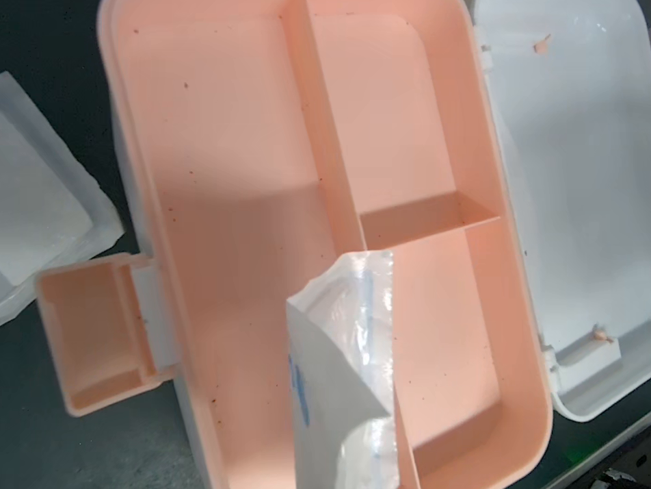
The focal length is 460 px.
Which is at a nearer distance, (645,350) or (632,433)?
(645,350)

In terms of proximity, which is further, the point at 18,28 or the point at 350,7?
the point at 18,28

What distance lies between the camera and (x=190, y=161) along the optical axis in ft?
0.601

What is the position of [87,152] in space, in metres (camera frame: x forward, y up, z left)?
(0.264, 0.048, 0.136)

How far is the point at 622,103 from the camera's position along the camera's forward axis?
0.996 feet

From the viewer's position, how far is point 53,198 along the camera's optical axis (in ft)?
0.825

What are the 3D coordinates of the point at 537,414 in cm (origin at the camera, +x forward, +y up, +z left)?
(21.6, -7.7, -10.1)

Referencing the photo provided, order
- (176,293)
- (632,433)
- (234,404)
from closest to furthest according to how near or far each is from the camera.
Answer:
(176,293) < (234,404) < (632,433)

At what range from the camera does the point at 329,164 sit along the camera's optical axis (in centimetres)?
19.5

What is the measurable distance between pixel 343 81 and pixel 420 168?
0.053m

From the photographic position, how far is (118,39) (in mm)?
154

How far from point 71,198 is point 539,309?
0.268 m

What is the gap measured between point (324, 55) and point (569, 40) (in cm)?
17.4

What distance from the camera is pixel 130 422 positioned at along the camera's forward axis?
0.255m

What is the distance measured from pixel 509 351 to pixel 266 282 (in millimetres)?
124

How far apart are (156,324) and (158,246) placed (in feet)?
0.080

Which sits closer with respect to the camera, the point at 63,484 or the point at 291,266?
the point at 291,266

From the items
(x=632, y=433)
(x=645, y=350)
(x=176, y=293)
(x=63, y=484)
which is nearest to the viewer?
(x=176, y=293)

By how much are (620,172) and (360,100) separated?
19.5 centimetres

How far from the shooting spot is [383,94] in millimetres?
222

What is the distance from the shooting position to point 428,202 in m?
0.226

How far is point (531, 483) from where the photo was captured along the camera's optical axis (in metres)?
0.373

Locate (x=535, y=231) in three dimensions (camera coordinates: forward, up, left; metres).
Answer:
(0.266, 0.006, -0.120)
